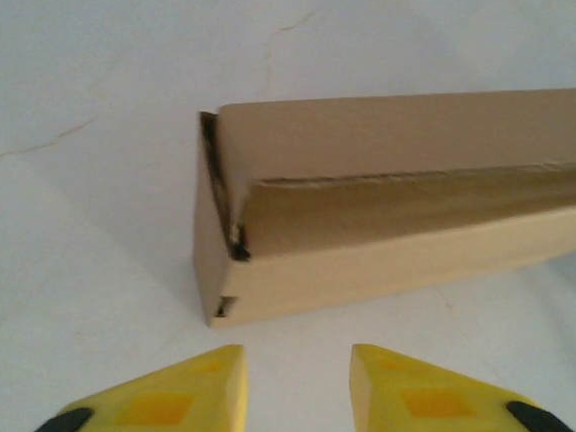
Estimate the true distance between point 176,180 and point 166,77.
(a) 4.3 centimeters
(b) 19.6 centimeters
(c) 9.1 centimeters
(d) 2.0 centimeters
c
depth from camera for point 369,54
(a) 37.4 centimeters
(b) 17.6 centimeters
a
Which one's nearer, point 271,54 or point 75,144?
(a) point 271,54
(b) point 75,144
b
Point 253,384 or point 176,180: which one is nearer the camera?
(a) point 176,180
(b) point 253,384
b
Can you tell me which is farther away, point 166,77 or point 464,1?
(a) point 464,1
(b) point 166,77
a
